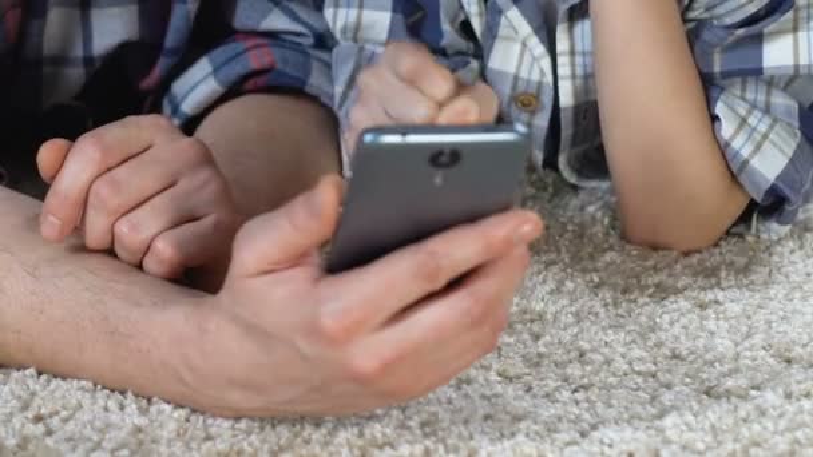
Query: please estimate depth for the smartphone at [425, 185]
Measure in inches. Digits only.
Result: 30.1
